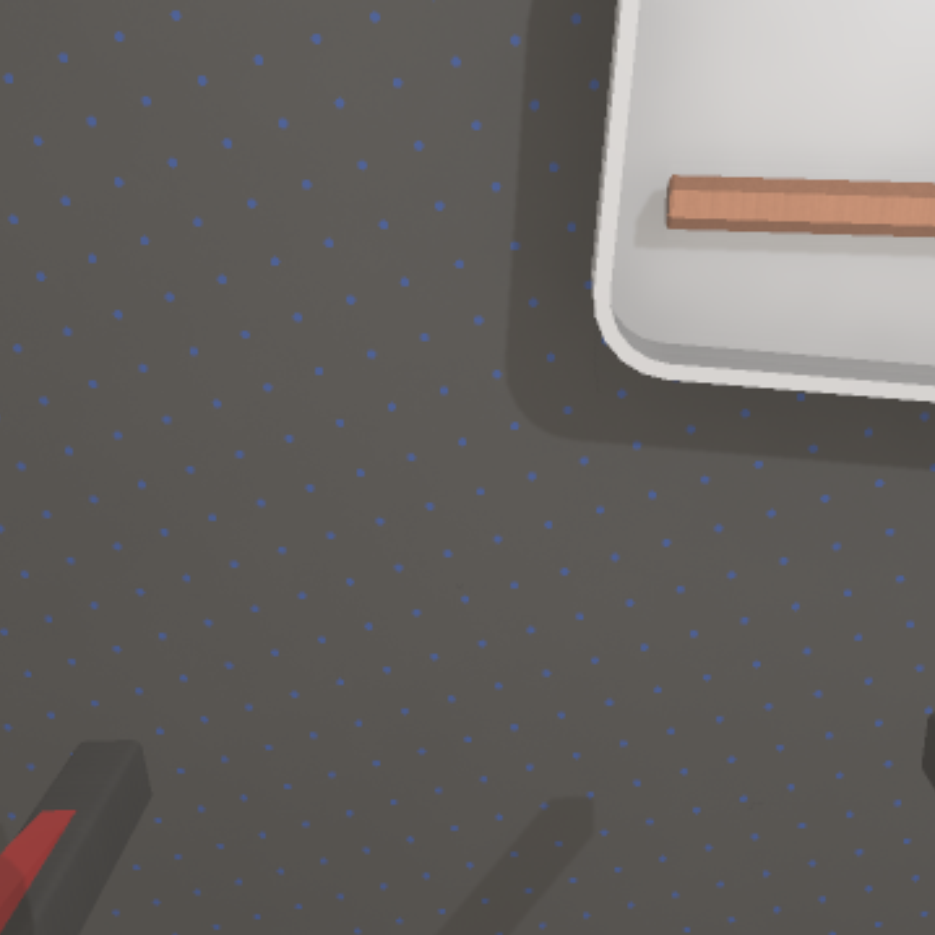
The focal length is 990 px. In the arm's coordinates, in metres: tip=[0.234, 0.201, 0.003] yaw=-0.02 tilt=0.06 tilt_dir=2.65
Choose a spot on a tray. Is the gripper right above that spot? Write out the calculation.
Tray: pixel (915, 118)
Going straight down, the gripper lands at: (549, 544)
Error right in the image ≈ 0.059 m
Error up in the image ≈ 0.072 m
Image right, in the arm's axes = (cos(yaw), sin(yaw)) = (cos(-0.02), sin(-0.02)) = (1.000, -0.020)
Image up, in the arm's axes = (-sin(yaw), cos(yaw)) = (0.020, 1.000)
Move = error right * image right + error up * image up = 0.059 * (1.000, -0.020) + 0.072 * (0.020, 1.000) = (0.060, 0.071) m
New position = tip + move = (0.234, 0.201) + (0.060, 0.071) = (0.294, 0.272) m
Distance to move = sqrt(0.060^2 + 0.071^2) = 0.093 m
Lined up (within 0.02 m)? 0.093 >= 0.02, so no
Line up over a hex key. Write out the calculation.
Hex key: pixel (889, 201)
Going straight down, the gripper lands at: (549, 544)
Error right in the image ≈ 0.053 m
Error up in the image ≈ 0.060 m
Image right, in the arm's axes = (cos(yaw), sin(yaw)) = (cos(-0.02), sin(-0.02)) = (1.000, -0.020)
Image up, in the arm's axes = (-sin(yaw), cos(yaw)) = (0.020, 1.000)
Move = error right * image right + error up * image up = 0.053 * (1.000, -0.020) + 0.060 * (0.020, 1.000) = (0.054, 0.059) m
New position = tip + move = (0.234, 0.201) + (0.054, 0.059) = (0.288, 0.260) m
Distance to move = sqrt(0.054^2 + 0.059^2) = 0.080 m
Lined up already (within 0.02 m)? 0.080 >= 0.02, so no
